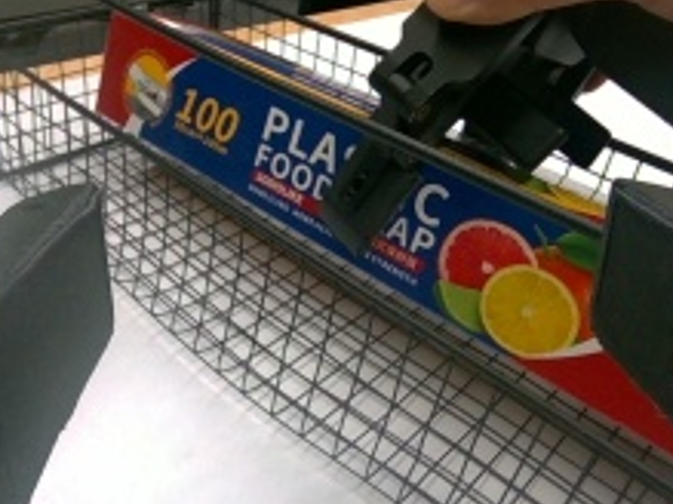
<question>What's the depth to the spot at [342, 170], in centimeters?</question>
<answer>approx. 23.6 cm</answer>
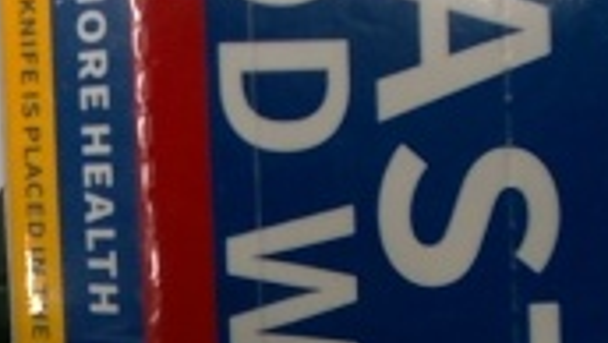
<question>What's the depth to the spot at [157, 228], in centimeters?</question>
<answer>approx. 6.3 cm</answer>
